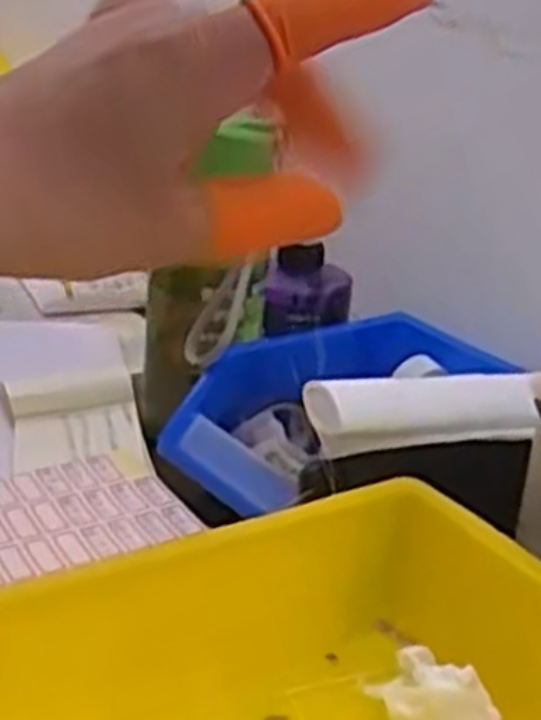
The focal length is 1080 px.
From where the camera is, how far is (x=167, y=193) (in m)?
0.258

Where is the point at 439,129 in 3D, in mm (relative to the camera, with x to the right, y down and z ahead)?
(105, -143, 678)

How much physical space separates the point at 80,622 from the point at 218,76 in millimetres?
225

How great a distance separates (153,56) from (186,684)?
0.259 m

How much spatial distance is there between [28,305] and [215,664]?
0.494 meters

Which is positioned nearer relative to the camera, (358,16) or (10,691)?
(358,16)

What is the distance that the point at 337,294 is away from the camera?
26.86 inches

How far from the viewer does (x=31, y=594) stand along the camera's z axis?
15.04 inches

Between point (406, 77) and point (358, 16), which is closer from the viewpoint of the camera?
point (358, 16)

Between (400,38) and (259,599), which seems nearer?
(259,599)

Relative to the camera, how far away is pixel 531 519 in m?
0.502

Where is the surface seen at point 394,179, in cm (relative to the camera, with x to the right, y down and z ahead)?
(7.9, -11.5, 69.7)

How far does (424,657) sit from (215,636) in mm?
82

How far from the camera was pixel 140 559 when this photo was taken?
408 millimetres

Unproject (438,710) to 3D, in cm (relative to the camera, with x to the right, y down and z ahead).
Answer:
(6.4, 13.5, 41.9)

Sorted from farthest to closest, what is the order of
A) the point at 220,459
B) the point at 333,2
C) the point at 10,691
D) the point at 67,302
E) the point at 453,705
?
the point at 67,302
the point at 220,459
the point at 453,705
the point at 10,691
the point at 333,2

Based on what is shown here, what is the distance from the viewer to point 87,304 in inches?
34.32

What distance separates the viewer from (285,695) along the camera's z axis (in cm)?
44.6

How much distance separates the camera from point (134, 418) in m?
0.667

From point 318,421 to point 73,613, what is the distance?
0.164 m

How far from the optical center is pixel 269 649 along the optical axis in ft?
1.458

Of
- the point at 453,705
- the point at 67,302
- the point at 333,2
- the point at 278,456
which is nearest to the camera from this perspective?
the point at 333,2

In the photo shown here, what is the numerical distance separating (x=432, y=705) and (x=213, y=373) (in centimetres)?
24.4
